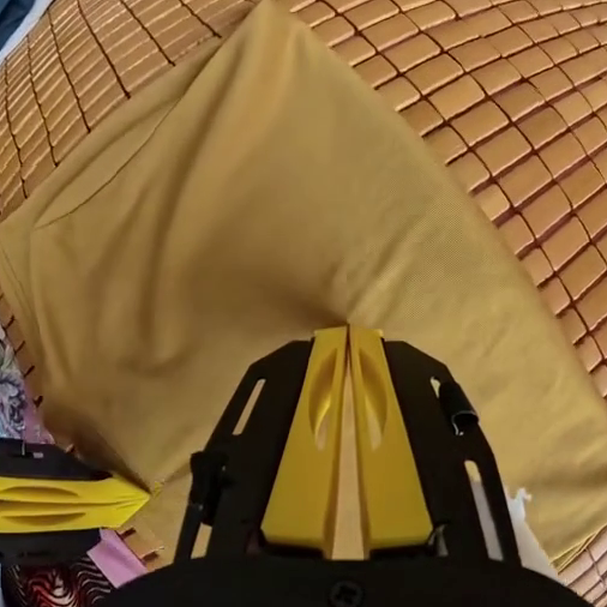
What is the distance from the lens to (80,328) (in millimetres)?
194

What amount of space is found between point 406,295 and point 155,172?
0.17 metres

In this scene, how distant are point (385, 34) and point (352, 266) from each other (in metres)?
0.16

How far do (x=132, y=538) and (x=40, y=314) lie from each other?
0.16m

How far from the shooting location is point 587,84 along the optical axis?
0.524 feet

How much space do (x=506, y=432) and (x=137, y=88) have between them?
1.074ft

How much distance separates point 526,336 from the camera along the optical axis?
0.16 metres

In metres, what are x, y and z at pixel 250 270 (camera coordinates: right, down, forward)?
(-0.029, -0.018, 0.180)

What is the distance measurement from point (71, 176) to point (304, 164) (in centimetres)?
16.9

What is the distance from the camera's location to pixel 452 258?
0.17m

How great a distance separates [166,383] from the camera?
0.18 m

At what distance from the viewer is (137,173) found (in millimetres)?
195

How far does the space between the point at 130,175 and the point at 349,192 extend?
0.455 feet

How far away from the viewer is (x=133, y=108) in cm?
20.1

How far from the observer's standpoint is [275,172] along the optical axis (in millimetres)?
182

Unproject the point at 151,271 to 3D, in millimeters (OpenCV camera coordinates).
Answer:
(-88, -19, 188)

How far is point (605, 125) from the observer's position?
0.16 meters

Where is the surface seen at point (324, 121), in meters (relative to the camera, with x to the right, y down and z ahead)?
(0.010, -0.104, 0.179)
